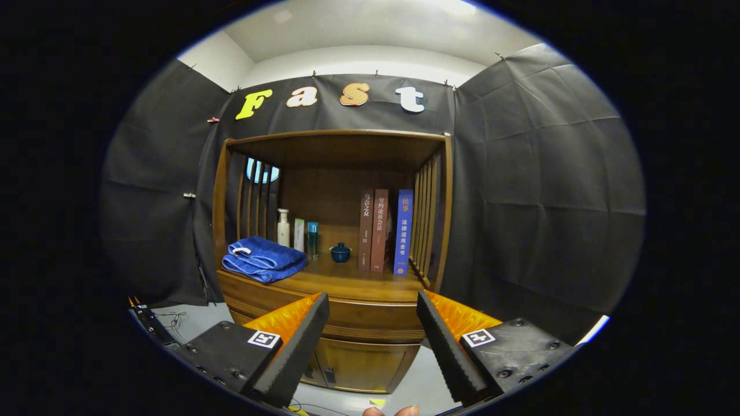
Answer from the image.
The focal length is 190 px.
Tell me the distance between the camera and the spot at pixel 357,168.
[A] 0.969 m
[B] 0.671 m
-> [B]
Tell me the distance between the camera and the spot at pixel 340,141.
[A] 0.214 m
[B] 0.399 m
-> [B]
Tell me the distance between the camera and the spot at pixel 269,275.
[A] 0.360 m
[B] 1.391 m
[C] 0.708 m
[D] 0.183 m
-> [A]
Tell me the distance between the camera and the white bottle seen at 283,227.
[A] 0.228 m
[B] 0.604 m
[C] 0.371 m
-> [B]
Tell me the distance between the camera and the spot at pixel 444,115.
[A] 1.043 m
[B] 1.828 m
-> [A]
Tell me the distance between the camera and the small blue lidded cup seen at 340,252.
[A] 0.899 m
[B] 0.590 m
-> [B]
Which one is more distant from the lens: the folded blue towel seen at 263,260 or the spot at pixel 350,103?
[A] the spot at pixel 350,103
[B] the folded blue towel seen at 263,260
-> [A]
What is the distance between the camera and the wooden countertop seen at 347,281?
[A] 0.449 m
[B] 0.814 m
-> [A]
